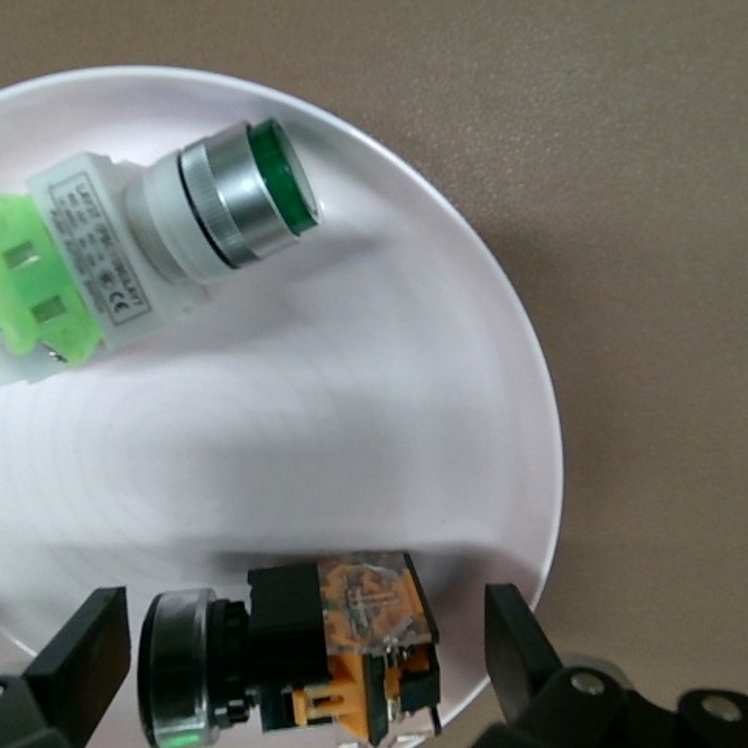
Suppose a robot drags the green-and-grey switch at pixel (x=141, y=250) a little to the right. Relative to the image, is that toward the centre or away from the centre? toward the centre
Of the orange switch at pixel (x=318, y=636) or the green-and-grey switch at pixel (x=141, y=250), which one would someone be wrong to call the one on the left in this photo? the orange switch
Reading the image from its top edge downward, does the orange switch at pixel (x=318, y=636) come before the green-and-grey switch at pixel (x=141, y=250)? no
